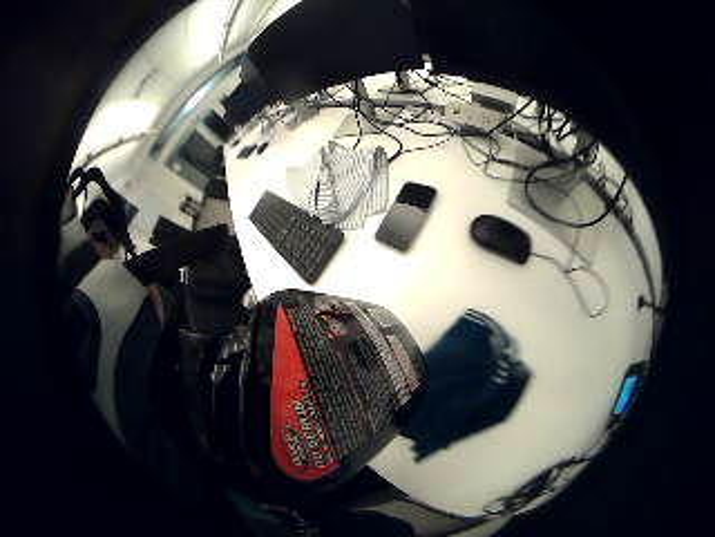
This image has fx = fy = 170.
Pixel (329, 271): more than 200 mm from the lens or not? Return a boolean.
true
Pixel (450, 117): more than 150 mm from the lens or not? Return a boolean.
true
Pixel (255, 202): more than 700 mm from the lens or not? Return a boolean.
false
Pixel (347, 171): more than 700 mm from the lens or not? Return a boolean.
false
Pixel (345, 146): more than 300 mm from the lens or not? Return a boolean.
true
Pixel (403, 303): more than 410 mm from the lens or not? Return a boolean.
false
